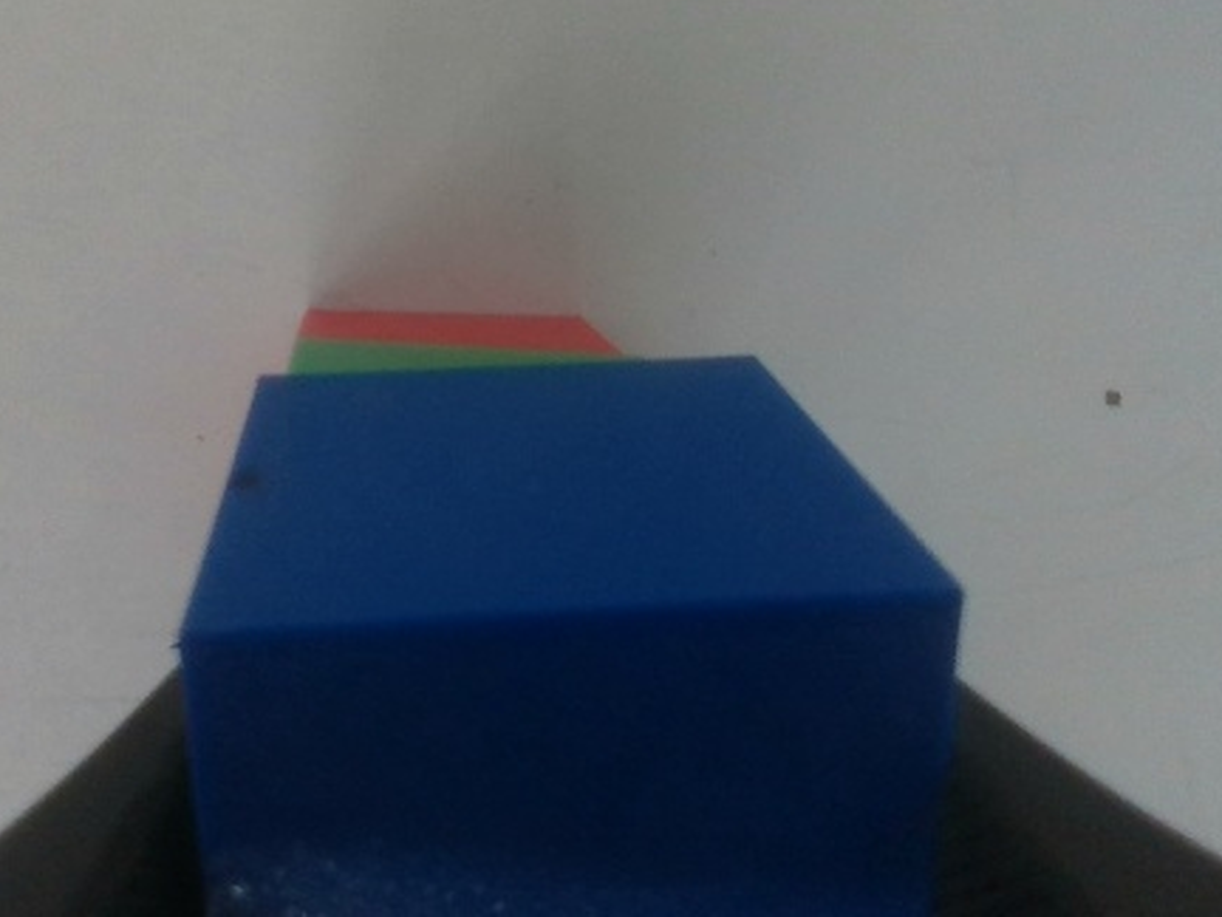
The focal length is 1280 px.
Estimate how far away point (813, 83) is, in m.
0.238
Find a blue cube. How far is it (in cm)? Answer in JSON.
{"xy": [569, 638], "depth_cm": 9.8}
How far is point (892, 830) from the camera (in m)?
0.099
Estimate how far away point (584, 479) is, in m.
0.126
